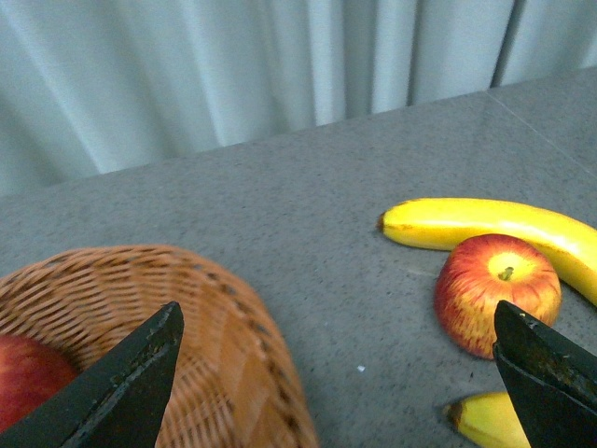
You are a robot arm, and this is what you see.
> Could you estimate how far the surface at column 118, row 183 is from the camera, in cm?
41.6 cm
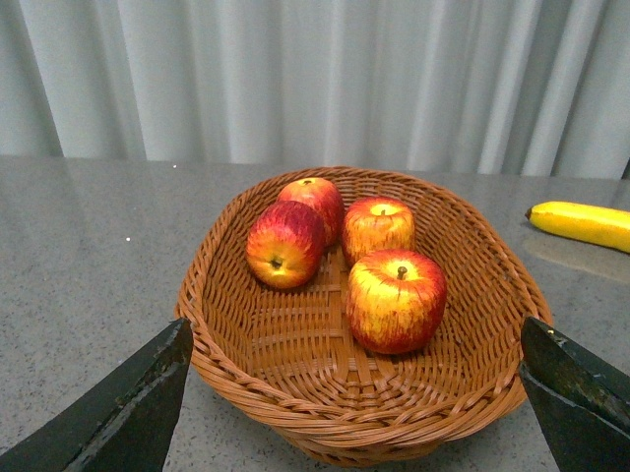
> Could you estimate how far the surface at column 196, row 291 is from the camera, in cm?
25.3 cm
